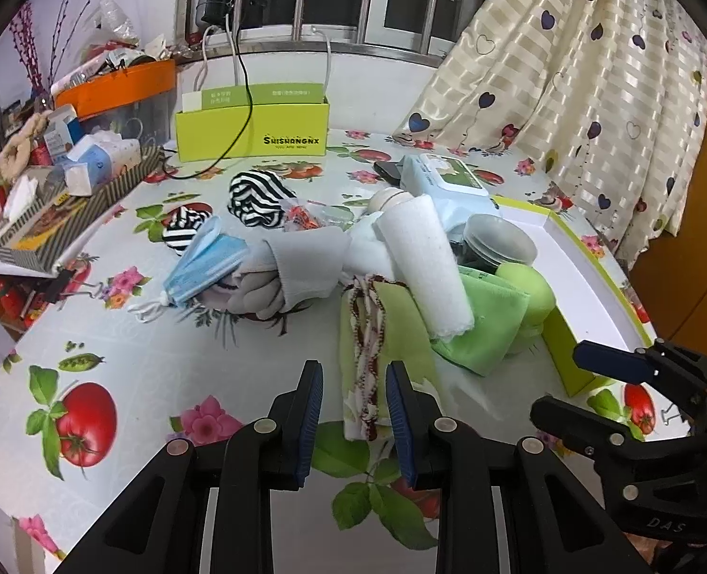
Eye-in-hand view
- What's the depth to point (378, 237)?
- 225 millimetres
- Which object has the greater depth, point (534, 169) or point (258, 371)?
- point (534, 169)
- Give me the range from the camera to point (305, 65).
- 492 millimetres
- Estimate depth: point (528, 84).
- 441 millimetres
- How far is point (529, 293) from where the picture was taken?
- 175 millimetres
- From where this photo was taken, how far away is point (470, 120)?
- 548 millimetres
- I want to know how far point (534, 169) is from point (378, 237).
- 501 millimetres
